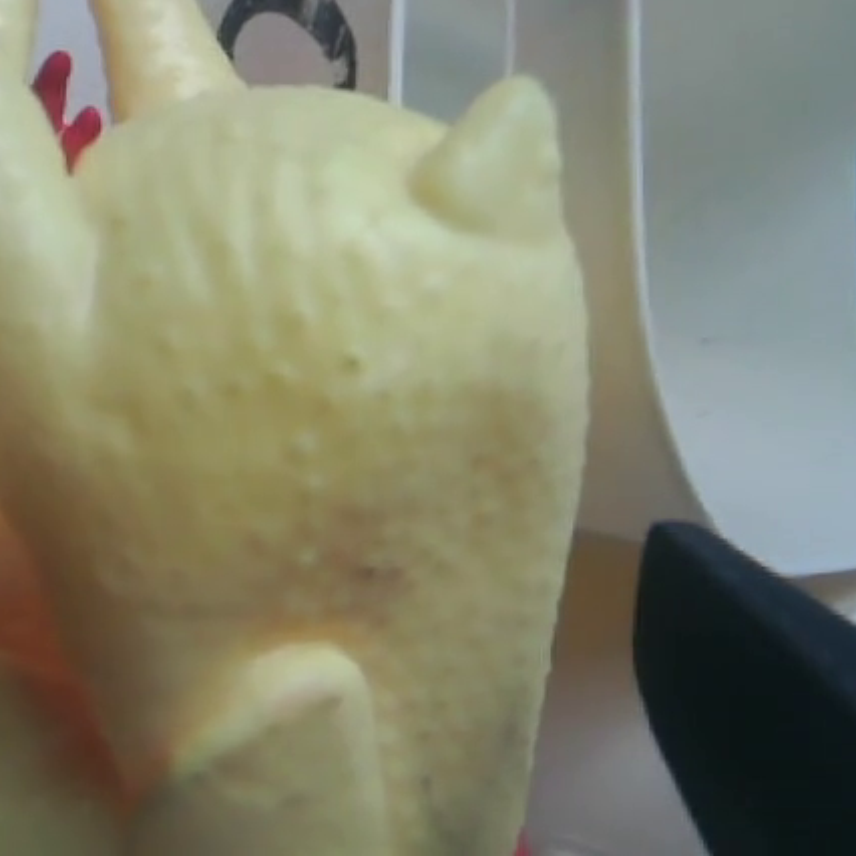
> Along the gripper's pointing direction, would the red feet at (51, 81) lie beyond a 20 centimeters advance?
no
> quick check: the red feet at (51, 81) left or right of the tool tip
left
> How much do I need to move up or down, in my own frame, to center the gripper on the red feet at (51, 81)?
up 4.6 centimeters
